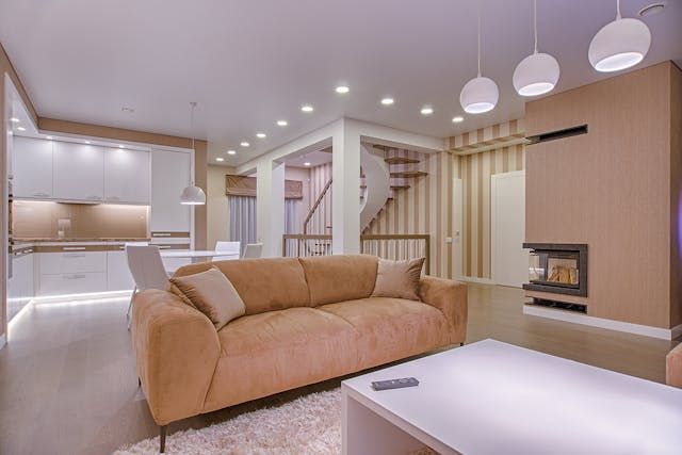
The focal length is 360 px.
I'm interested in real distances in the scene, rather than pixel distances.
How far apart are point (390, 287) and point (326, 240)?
3.92 meters

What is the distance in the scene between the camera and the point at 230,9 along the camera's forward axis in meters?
2.75

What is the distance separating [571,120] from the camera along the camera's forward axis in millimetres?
4281

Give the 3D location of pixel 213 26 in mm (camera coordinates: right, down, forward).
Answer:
(-1048, -1657, 2988)

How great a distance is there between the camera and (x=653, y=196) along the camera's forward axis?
367 centimetres

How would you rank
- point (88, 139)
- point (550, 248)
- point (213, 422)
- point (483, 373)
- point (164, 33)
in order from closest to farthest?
point (483, 373)
point (213, 422)
point (164, 33)
point (550, 248)
point (88, 139)

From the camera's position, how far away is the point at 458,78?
4027 millimetres

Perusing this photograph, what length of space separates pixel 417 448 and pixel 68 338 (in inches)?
140

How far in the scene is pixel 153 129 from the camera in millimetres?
6016

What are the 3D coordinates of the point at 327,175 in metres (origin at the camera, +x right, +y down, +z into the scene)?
(-0.35, -1.37, 9.50)

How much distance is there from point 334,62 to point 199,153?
397 centimetres

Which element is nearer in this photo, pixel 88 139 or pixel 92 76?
pixel 92 76

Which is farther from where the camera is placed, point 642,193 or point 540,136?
point 540,136

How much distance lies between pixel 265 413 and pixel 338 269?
138 cm

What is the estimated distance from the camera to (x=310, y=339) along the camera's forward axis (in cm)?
221

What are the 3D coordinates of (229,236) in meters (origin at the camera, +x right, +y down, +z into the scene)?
(-2.83, 0.22, 9.24)

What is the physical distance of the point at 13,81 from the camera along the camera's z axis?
12.3 ft

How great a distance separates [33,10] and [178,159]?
12.4 feet

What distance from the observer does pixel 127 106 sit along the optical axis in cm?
489

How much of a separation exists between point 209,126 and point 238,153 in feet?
6.71

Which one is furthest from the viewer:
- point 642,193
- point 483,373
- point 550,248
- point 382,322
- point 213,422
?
point 550,248

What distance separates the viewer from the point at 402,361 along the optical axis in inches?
116

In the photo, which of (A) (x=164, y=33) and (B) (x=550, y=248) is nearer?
(A) (x=164, y=33)
